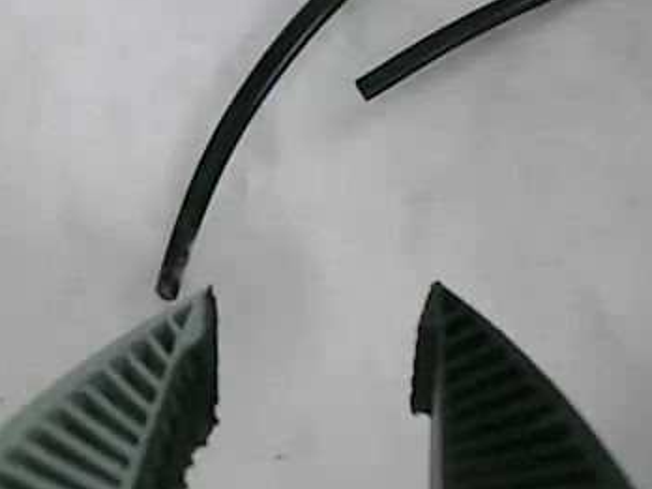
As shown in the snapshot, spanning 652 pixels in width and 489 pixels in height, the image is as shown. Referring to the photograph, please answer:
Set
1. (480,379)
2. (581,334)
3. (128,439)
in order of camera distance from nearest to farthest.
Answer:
(128,439) → (480,379) → (581,334)

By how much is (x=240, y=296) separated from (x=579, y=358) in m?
0.057

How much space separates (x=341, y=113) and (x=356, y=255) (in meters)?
0.025

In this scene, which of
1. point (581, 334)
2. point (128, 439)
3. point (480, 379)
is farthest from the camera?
point (581, 334)

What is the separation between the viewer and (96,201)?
0.151 metres

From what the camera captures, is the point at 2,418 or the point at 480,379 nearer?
the point at 480,379

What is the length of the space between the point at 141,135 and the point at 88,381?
0.056m

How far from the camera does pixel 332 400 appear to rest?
15.1 cm

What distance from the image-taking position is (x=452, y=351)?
13.2cm

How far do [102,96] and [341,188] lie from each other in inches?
1.81

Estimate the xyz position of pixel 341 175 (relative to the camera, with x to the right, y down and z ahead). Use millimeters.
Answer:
(3, -12, 147)

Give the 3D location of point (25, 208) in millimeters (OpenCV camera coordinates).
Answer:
(-55, -6, 152)

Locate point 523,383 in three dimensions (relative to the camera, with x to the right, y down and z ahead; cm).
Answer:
(2.8, 1.9, 12.6)

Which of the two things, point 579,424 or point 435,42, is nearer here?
point 579,424

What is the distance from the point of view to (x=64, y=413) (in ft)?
0.333

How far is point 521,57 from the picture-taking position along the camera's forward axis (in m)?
0.143

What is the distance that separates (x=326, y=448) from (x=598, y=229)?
5.9 cm

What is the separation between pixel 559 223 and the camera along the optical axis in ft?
0.478

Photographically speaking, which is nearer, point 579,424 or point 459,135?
point 579,424

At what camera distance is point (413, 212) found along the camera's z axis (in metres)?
0.147

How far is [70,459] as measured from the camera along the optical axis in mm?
95

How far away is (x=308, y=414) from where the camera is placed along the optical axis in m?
0.152

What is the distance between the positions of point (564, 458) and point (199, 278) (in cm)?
6.7
